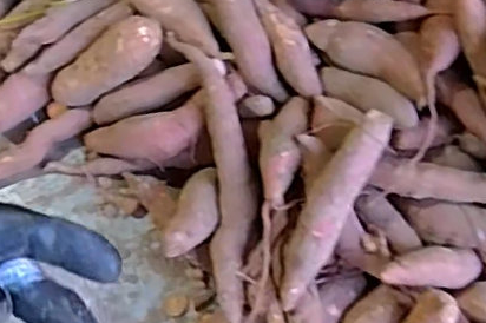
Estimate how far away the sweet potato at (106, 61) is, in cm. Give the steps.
Edges: (62, 105), (156, 21)
True size ≈ 10.6 cm
Apparent size = √((156 − 62)² + (105 − 21)²) = 126 px
Focal length ≈ 660 px
Distance from the camera = focal length × true size ÷ apparent size = 660 × 10.6 ÷ 126 = 55.5 cm
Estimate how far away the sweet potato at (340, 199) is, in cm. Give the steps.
Edges: (382, 113), (283, 308)
True size ≈ 15.3 cm
Apparent size = √((382 − 283)² + (308 − 113)²) = 219 px
Distance from the camera = focal length × true size ÷ apparent size = 660 × 15.3 ÷ 219 = 46.1 cm
